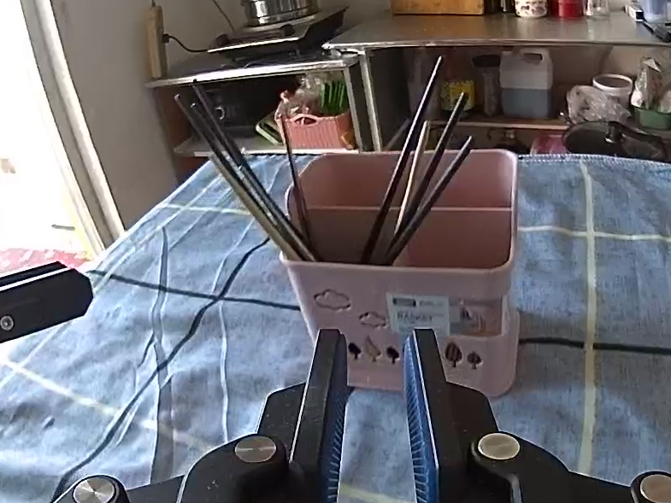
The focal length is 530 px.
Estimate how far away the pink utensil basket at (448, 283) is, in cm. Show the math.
True size ≈ 13.9 cm
Edges: (289, 276), (512, 272)
Size in the image = √((512 - 289)² + (276 - 272)²) = 223 px
Depth = focal length · true size / size in the image = 530 · 13.9 / 223 = 33.0 cm
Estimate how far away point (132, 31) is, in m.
1.477
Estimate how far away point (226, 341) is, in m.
0.426
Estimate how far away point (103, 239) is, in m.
1.590
